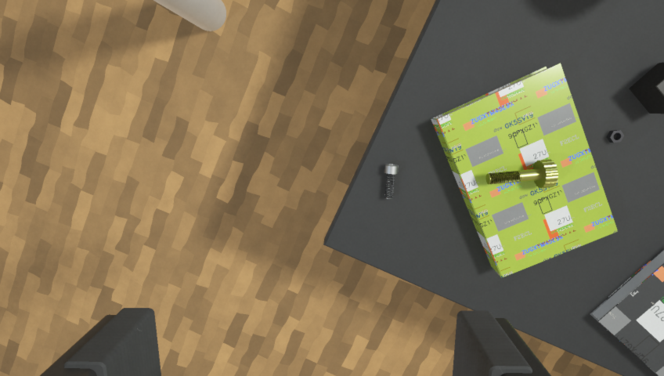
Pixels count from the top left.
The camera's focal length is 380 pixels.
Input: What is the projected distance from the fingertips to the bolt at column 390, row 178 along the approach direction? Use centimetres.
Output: about 31.3 centimetres
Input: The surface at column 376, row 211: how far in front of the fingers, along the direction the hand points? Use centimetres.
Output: about 32.5 centimetres
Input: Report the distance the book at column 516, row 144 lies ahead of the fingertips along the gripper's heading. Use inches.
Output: about 11.6 inches
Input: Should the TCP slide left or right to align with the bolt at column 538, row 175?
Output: right
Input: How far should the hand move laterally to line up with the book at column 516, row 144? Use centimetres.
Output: right: 19.6 centimetres
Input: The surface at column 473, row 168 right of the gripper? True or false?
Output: true
